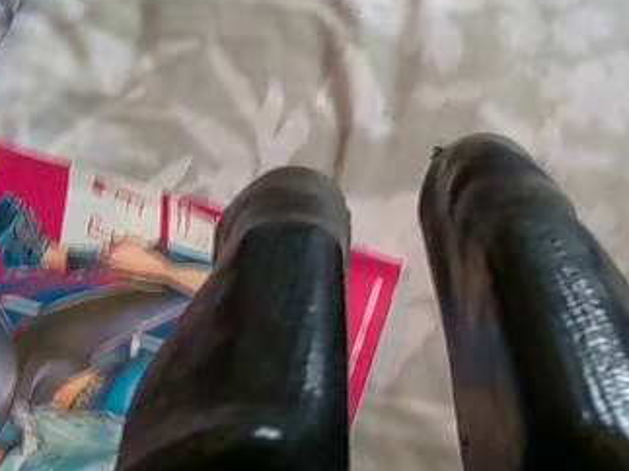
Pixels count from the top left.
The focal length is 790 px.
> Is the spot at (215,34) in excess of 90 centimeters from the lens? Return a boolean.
false
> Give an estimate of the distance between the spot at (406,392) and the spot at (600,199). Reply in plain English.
Approximately 15.1 centimeters.
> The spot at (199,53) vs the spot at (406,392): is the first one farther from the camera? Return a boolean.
true
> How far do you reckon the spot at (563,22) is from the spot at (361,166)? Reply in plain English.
About 16.9 centimeters, straight-line.
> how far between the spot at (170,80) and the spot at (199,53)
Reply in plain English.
Approximately 2.5 centimeters.
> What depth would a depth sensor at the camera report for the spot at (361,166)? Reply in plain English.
Maybe 38.9 centimeters.
